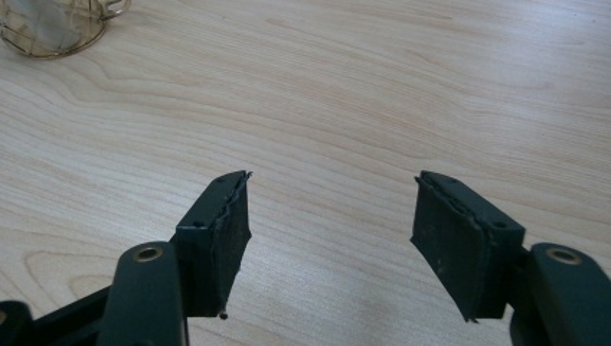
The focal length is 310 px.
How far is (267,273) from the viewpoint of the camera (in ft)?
0.466

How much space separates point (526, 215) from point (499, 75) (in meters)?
0.110

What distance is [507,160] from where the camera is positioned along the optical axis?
176 mm

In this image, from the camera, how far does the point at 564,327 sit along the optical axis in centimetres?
4.9

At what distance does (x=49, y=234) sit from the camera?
0.153 metres

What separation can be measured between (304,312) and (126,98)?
0.578 feet

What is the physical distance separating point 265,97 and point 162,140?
7.0 cm

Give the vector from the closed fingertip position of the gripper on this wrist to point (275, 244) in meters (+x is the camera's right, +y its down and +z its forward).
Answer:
(-0.023, 0.028, 0.037)

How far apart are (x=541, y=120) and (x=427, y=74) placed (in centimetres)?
7.5

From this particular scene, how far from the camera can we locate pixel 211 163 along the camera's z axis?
0.579 feet

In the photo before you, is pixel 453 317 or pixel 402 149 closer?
pixel 453 317

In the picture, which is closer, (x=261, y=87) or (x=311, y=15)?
(x=261, y=87)

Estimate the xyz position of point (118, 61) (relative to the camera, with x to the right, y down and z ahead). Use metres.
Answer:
(-0.137, -0.082, 0.228)

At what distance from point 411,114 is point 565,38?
0.157 meters

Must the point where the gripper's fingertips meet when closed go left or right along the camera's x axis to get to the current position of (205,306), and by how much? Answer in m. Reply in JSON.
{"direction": "left", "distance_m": 0.033}

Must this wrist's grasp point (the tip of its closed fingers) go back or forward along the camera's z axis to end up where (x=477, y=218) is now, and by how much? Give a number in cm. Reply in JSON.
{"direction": "back", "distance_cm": 4.1}

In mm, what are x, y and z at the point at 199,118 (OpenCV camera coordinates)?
(-66, -34, 196)

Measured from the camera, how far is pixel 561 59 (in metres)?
0.226

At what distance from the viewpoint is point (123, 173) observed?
0.173m

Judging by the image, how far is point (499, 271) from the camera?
69 mm

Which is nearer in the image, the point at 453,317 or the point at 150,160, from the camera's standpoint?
the point at 453,317

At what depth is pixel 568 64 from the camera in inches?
8.77

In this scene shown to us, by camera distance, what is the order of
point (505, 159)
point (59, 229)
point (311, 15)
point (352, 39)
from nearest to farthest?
point (59, 229) < point (505, 159) < point (352, 39) < point (311, 15)

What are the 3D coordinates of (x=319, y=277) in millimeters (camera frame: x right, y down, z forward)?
(6, 47, 141)

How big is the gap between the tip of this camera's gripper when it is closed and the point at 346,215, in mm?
49

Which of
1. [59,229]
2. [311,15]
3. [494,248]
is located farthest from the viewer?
[311,15]

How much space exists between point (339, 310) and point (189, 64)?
19.3 centimetres
